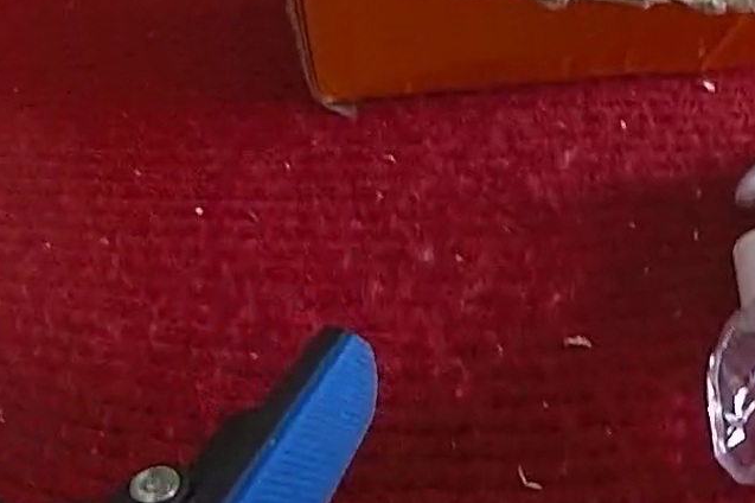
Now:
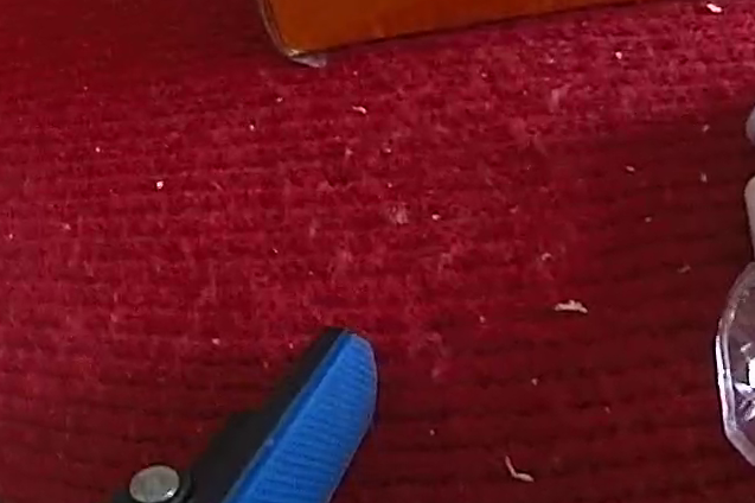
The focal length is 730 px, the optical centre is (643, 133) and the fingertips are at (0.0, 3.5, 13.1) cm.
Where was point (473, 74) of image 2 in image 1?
[493, 133]
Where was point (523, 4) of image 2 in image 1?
[541, 72]
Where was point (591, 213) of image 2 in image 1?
[597, 261]
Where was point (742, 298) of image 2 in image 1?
[730, 339]
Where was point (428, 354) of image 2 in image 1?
[451, 376]
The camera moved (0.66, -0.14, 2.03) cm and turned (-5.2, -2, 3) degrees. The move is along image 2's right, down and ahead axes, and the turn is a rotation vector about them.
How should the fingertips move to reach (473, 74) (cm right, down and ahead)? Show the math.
Match in image 1: (493, 133)
Lens distortion: small
With the camera's turn undone = (493, 133) rotated by (5.2, 2, -3) degrees = (517, 74)
Parallax in x = 517 - 473 = 44 px
Pixels from centre = 517 - 643 = -126 px
Depth = (focal length · move right - pixels from centre · move ahead) / parallax = (730 · 0.66 - (-126) · 2.03) / 44 = (481.8 - (-255.78)) / 44 = 737.58 / 44 = 16.8 cm
Right of the camera = (x - centre x) · depth / focal length = (473 - 643) · 16.8 / 730 = -3.9 cm
Down from the camera = (y - centre y) · depth / focal length = (74 - 133) · 16.8 / 730 = -1.4 cm
Offset = (right, down, depth) - fingertips = (-3.9, -1.4, 16.8) - (0.0, 3.5, 13.1) = (-3.9, -4.9, 3.7) cm
Between the fingers? no
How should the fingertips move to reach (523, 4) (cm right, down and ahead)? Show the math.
Match in image 1: (541, 72)
Lens distortion: small
With the camera's turn undone = (541, 72) rotated by (5.2, 2, -3) degrees = (561, 10)
Parallax in x = 561 - 523 = 38 px
Pixels from centre = 561 - 643 = -82 px
Depth = (focal length · move right - pixels from centre · move ahead) / parallax = (730 · 0.66 - (-82) · 2.03) / 38 = (481.8 - (-166.46)) / 38 = 648.26 / 38 = 17.1 cm
Right of the camera = (x - centre x) · depth / focal length = (523 - 643) · 17.1 / 730 = -2.8 cm
Down from the camera = (y - centre y) · depth / focal length = (4 - 133) · 17.1 / 730 = -3.0 cm
Offset = (right, down, depth) - fingertips = (-2.8, -3.0, 17.1) - (0.0, 3.5, 13.1) = (-2.8, -6.5, 4.0) cm
Between the fingers? no
